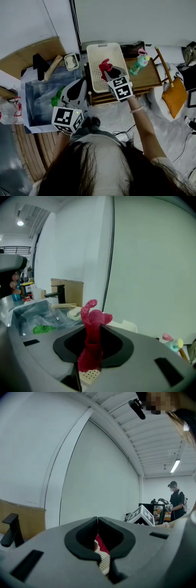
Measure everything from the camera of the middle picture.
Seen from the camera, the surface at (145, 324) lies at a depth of 44.9cm.
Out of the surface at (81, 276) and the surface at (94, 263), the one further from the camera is the surface at (81, 276).
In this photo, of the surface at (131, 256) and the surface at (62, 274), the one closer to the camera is the surface at (131, 256).
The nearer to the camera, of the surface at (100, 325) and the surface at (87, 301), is the surface at (100, 325).
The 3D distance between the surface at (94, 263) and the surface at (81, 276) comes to 15.2cm.
